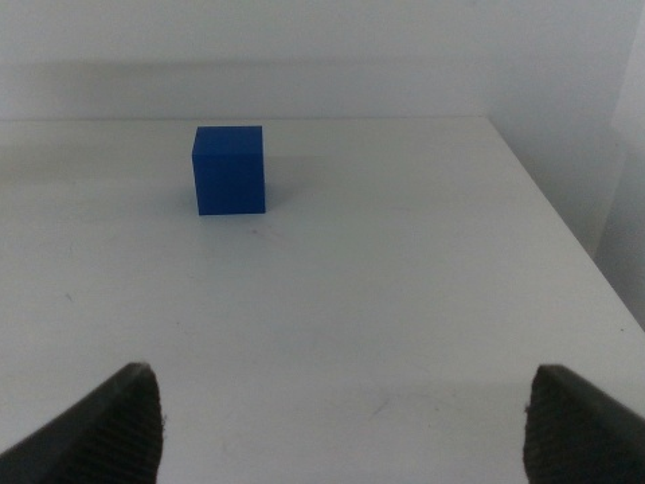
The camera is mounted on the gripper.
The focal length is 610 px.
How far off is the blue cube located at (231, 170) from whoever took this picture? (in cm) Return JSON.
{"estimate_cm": 44.7}

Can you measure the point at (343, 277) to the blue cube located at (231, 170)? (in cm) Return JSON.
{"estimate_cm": 12.0}

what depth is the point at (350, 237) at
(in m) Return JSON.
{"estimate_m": 0.446}

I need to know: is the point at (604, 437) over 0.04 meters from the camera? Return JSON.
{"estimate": true}

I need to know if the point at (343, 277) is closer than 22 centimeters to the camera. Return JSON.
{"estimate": false}

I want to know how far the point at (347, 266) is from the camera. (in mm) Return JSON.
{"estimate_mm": 415}

